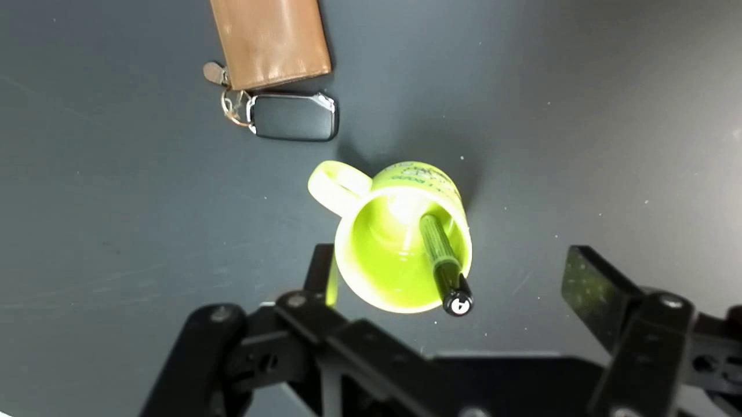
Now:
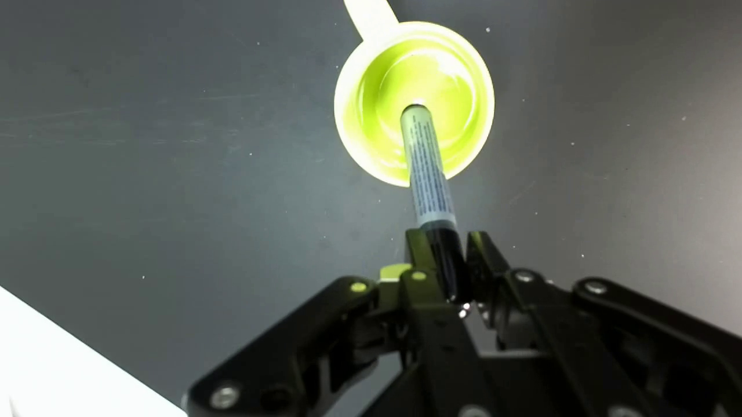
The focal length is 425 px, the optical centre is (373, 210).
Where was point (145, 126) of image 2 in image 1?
[175, 279]
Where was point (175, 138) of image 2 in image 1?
[203, 285]
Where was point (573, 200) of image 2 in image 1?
hidden
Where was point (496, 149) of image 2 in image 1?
[490, 251]
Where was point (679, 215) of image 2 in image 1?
[662, 280]
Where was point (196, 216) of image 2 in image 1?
hidden
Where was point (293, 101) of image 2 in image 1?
[304, 239]
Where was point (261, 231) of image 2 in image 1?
hidden
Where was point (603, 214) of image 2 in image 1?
hidden
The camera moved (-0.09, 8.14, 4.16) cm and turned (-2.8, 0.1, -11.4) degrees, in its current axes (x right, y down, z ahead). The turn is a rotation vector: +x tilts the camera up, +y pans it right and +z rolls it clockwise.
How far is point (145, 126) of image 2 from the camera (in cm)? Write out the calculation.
Match in image 1: (175, 279)
Lens distortion: small
Without the rotation = (175, 279) rotated by (2.8, -0.1, 11.4) degrees = (167, 218)
Parallax in y = 218 - 126 = 92 px
Pixels from centre = 218 - 210 = 8 px
Depth = (focal length × move down - pixels from centre × move ahead) / parallax = (425 × 8.14 - 8 × 4.16) / 92 = (3459.5 - 33.28) / 92 = 3426.22 / 92 = 37.2 cm
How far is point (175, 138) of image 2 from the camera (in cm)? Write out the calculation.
Match in image 1: (203, 285)
Lens distortion: small
Without the rotation = (203, 285) rotated by (2.8, -0.1, 11.4) degrees = (194, 229)
Parallax in y = 229 - 138 = 91 px
Pixels from centre = 229 - 210 = 19 px
Depth = (focal length × move down - pixels from centre × move ahead) / parallax = (425 × 8.14 - 19 × 4.16) / 91 = (3459.5 - 79.04) / 91 = 3380.46 / 91 = 37.1 cm
